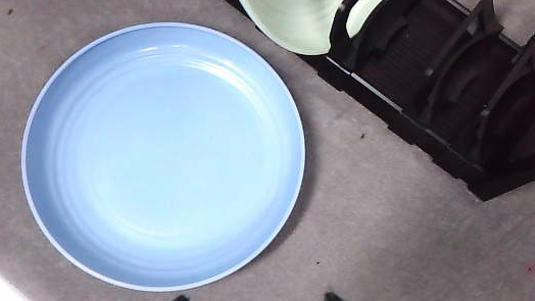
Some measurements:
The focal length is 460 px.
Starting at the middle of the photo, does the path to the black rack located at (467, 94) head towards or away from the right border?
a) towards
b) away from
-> a)
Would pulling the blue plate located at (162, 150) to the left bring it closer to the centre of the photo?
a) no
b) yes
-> a)
